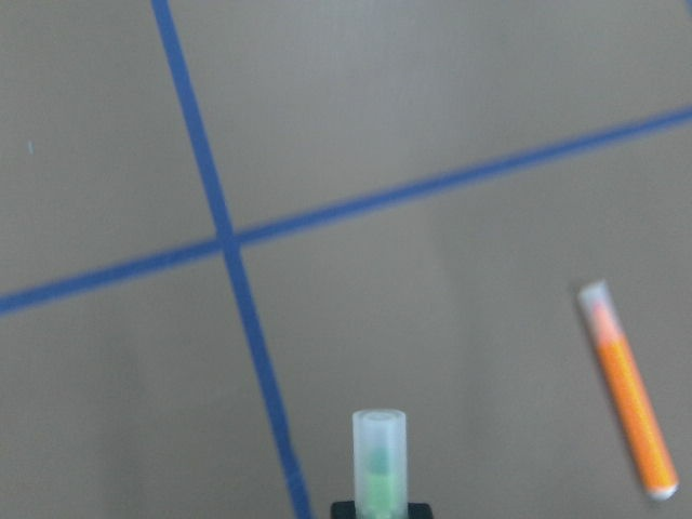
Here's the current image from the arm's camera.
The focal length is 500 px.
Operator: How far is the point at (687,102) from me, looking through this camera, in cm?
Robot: 45.3 centimetres
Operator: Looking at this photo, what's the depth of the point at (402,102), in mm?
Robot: 394 millimetres
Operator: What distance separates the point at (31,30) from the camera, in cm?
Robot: 34.9 centimetres
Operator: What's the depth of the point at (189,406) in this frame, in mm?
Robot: 311 millimetres
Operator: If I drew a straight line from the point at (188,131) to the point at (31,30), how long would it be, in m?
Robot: 0.130 metres
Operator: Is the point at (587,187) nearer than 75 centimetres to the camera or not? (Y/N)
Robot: Y
